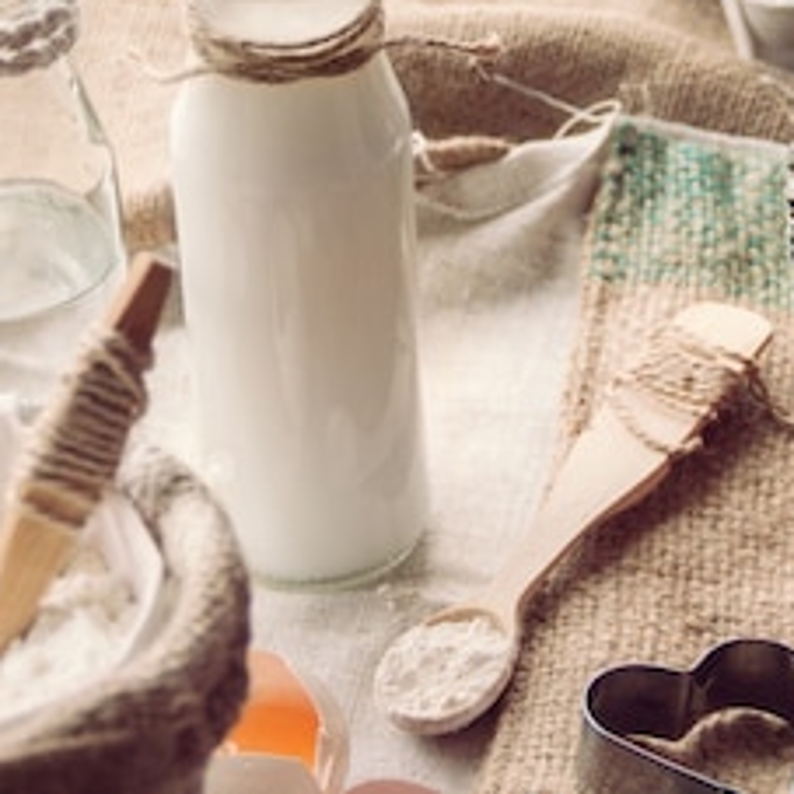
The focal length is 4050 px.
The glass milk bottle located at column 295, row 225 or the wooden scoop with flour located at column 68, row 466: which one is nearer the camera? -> The wooden scoop with flour.
